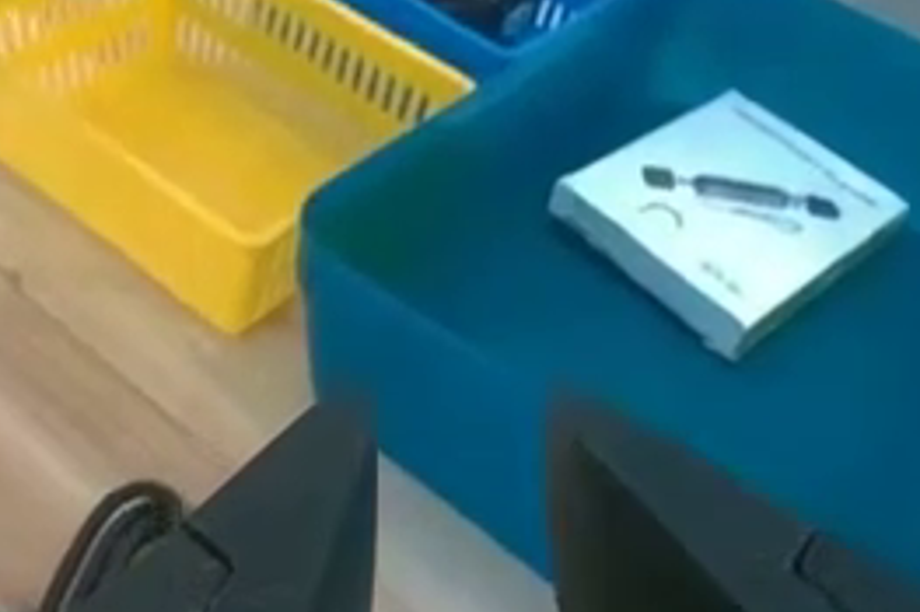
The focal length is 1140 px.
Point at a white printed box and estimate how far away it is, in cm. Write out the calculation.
Pixel: (729, 211)
Edges: (643, 134), (823, 289)
Span in pixels = √((823 − 643)² + (289 − 134)²) = 238 px
Physical span ≈ 8.6 cm
Distance from the camera = focal length × physical span / span in pixels = 1140 × 8.6 / 238 = 41.2 cm
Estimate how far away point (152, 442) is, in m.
0.327
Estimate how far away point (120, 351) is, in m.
0.350
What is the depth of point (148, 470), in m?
0.320
